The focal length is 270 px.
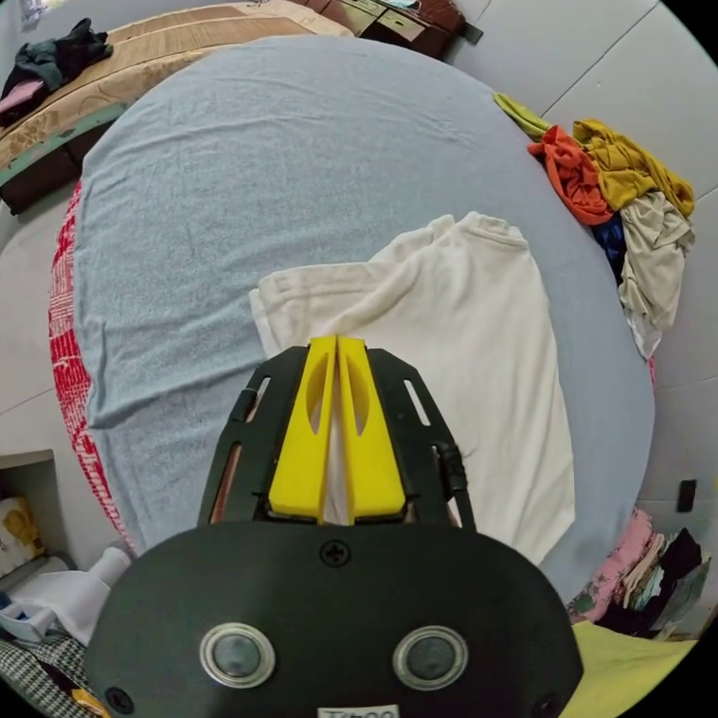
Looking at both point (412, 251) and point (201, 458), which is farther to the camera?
point (412, 251)

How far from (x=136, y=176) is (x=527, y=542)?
2.308 feet

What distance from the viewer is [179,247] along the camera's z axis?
0.715ft

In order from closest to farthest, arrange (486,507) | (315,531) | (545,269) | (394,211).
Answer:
(315,531)
(486,507)
(394,211)
(545,269)

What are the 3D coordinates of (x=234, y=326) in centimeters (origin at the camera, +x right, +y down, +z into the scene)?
(-11.3, -2.9, 22.5)

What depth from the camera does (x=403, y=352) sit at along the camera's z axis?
0.833 ft

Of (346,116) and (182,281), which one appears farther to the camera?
(346,116)

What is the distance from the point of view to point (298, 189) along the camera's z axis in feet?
0.904

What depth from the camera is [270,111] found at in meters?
0.287

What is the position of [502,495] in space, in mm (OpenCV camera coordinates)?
(175, 164, 274)

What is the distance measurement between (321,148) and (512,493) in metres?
0.522

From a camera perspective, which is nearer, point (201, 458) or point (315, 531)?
point (315, 531)

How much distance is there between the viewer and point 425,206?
33.7 centimetres

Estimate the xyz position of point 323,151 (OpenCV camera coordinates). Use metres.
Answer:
(-0.044, -0.288, 0.300)

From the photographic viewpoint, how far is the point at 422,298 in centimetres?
27.2

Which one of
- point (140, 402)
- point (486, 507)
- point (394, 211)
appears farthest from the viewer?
point (394, 211)

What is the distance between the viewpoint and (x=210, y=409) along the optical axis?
0.207 m

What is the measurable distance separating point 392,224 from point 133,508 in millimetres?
418

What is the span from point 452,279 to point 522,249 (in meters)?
0.148

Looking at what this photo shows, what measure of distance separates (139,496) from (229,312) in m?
0.193

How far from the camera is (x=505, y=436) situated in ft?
0.946

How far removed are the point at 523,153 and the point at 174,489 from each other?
99.8cm

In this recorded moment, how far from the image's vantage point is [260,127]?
276 millimetres
